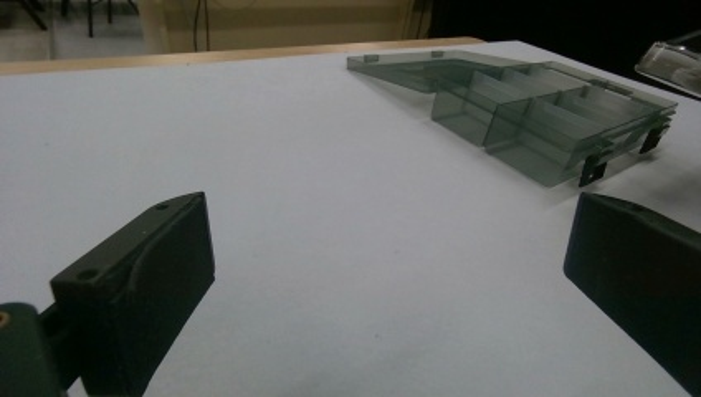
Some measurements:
[request] camera-to-spot at column 460, row 133 minus camera-to-spot at column 399, row 192 in cm?
[reply] 7.5 cm.
[request] So how far away from us is the spot at column 138, row 23 in this picture in cm?
[reply] 277.1 cm.
[request] Checking: how far is the spot at column 308, row 270 from my camera right now in cm?
[reply] 17.6 cm.
[request] At what distance from the camera does the spot at column 374, row 280 appear in cm?
[reply] 17.6 cm.
[request] what is distance of the spot at column 577, row 88 to the camera
Use cm.
[reply] 33.7 cm.
[request] What's the distance from my viewpoint to the spot at column 323, row 75 in cm?
[reply] 39.8 cm.
[request] Let me check the distance from the spot at column 138, row 23 to the spot at column 577, row 88. Use cm.
[reply] 331.7 cm.
